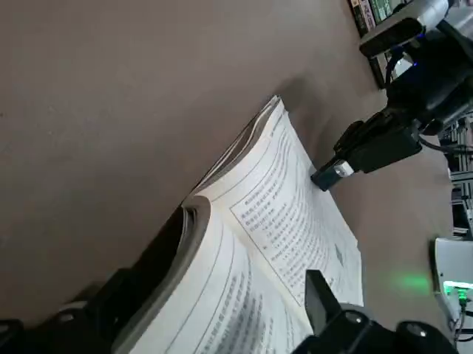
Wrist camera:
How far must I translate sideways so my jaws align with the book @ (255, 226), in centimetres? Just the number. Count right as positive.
2.1
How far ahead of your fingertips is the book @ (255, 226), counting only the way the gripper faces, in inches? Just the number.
2.6
